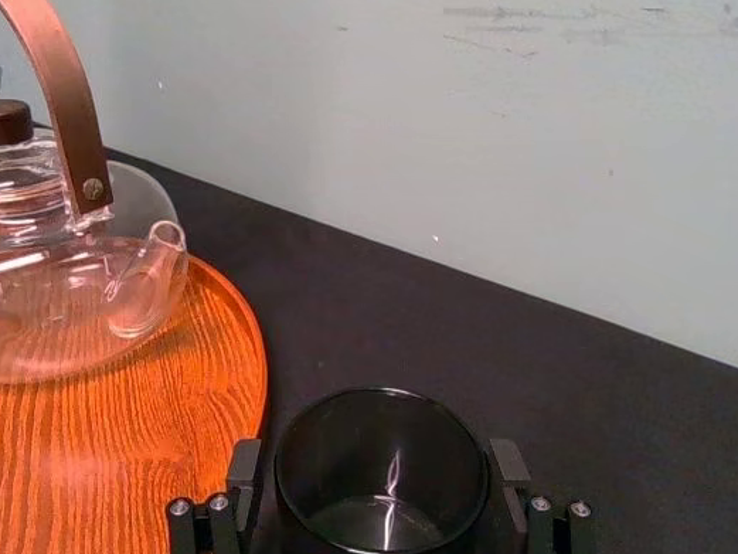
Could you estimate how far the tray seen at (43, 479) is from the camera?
That's 226 mm.

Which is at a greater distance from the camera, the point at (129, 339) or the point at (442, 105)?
The point at (442, 105) is the more distant one.

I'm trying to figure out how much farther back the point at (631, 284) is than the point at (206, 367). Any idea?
46 mm farther.

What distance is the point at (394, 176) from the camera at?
Somewhere near 401 mm.

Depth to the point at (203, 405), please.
Depth: 267 mm.

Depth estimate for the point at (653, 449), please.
Looks like 260 mm.

